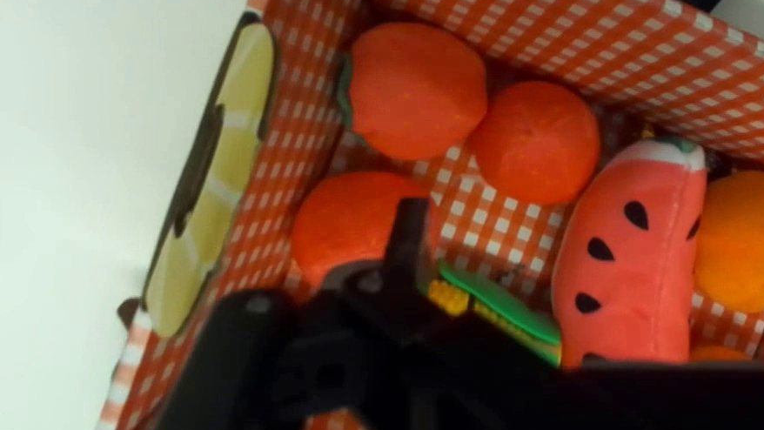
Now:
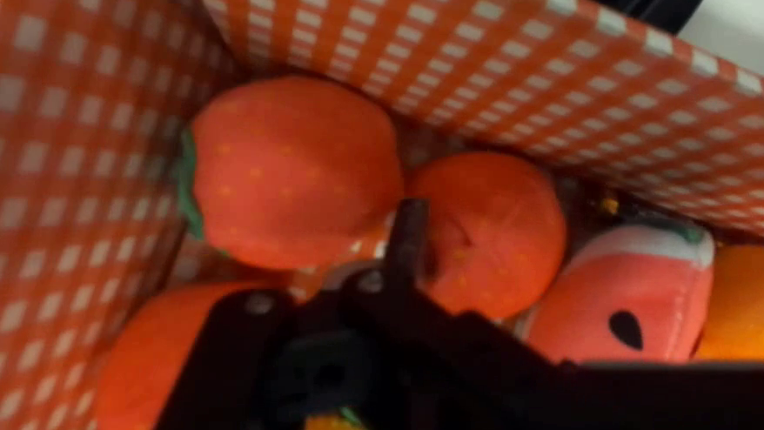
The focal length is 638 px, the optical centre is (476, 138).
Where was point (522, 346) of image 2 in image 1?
on the gripper
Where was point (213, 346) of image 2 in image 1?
on the gripper
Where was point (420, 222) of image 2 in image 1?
on the gripper
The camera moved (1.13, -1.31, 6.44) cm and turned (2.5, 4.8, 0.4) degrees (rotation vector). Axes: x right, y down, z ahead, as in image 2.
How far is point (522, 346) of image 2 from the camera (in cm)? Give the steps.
In image 1: it moves with the camera, so can't triangulate
Estimated depth: about 9.2 cm
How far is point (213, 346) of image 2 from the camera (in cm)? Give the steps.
In image 1: it moves with the camera, so can't triangulate
Estimated depth: about 9.8 cm
